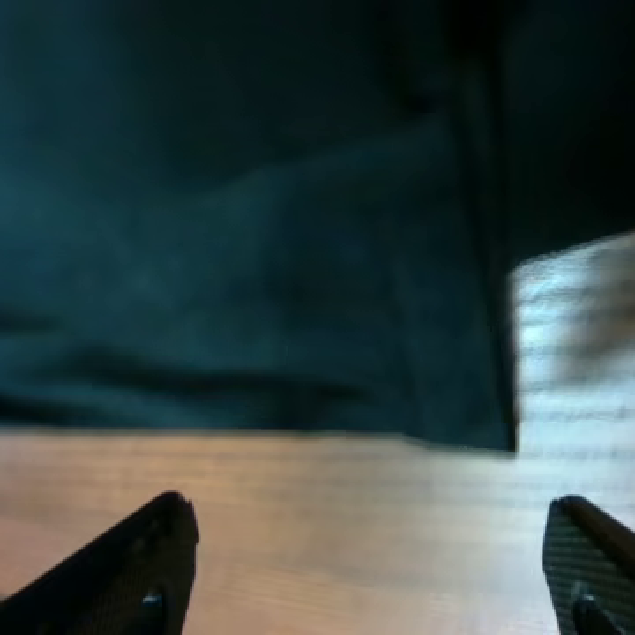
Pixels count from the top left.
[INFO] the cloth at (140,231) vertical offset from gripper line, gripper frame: up: 3.7 cm
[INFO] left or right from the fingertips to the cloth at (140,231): left
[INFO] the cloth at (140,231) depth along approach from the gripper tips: 4.4 cm
